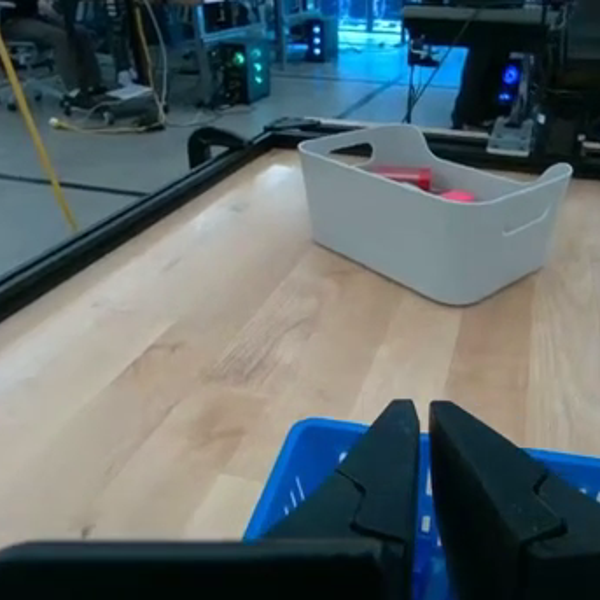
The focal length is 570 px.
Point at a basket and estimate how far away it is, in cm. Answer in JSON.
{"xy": [453, 247], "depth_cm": 38.4}
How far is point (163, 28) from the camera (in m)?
4.475
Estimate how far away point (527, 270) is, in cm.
44.6
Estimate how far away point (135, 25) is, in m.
4.326
